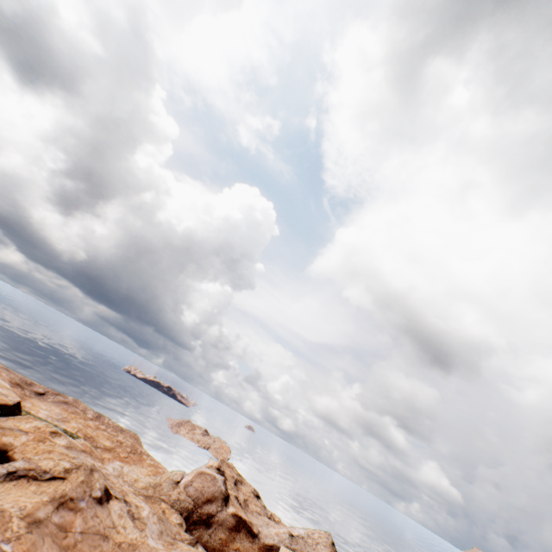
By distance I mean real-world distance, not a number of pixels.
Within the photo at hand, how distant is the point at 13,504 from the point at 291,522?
8371cm

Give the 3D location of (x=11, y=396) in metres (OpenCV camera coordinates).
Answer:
(-27.63, 12.57, 28.84)

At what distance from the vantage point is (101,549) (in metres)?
18.3

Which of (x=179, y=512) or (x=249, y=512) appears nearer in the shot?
(x=179, y=512)

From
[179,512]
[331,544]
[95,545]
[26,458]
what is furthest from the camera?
[331,544]

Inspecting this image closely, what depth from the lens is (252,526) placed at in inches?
1350

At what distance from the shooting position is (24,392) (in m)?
36.0

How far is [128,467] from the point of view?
37375 millimetres

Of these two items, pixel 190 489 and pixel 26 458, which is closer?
pixel 26 458

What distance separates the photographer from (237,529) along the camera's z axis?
33.6 metres

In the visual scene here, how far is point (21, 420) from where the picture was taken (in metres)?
23.2

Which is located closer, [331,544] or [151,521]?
[151,521]

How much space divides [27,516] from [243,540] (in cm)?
2772

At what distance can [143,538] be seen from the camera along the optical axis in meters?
21.9

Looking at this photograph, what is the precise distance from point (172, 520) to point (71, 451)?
16.7m

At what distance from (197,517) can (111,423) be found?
21322 millimetres

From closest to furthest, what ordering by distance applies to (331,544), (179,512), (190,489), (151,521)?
(151,521) < (179,512) < (190,489) < (331,544)

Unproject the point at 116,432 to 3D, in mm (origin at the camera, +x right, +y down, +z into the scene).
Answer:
(-25162, 24619, 43406)

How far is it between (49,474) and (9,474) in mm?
2247

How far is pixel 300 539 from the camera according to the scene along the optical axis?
37719 mm

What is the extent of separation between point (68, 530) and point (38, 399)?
90.6 ft

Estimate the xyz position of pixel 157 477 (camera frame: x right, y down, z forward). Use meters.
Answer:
(-16.54, 28.09, 38.50)

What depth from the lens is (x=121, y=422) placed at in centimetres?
7475
